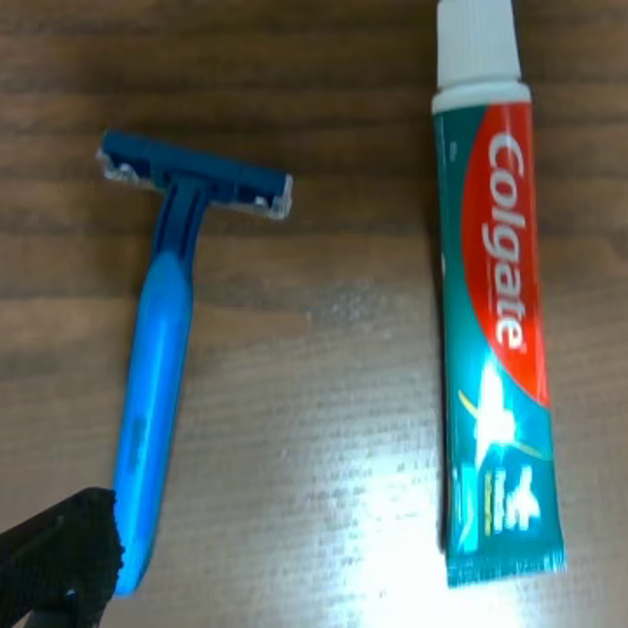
Prompt: If the robot was trying to centre the blue razor at (201,180), did its aim overshoot to the left?
Response: no

Prompt: If the blue razor at (201,180) must end up exactly halfway across the photo, which way does it travel, right or left?
Response: right

